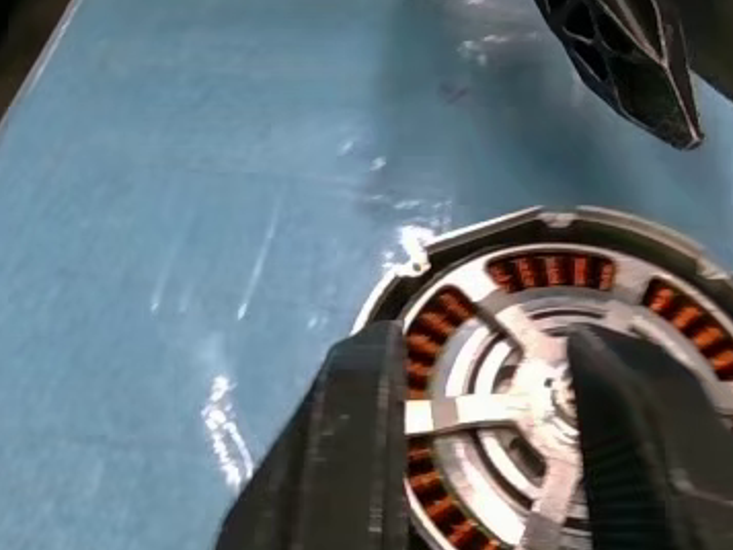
The spot at pixel 432,126 closer than the rotor at 489,397? Write 1 for yes and 0 for no. Answer: 0
The spot at pixel 417,419 closer than the spot at pixel 249,536? Write 1 for yes and 0 for no. Answer: 0
The spot at pixel 68,401 closer than the spot at pixel 557,546? Write 1 for yes and 0 for no. Answer: 0
The spot at pixel 680,401 closer than the spot at pixel 31,475? Write 1 for yes and 0 for no. Answer: 1
Compute the norm of the vector from the rotor at 489,397 to the spot at pixel 68,401. (in centimetres) Answer: 10.1
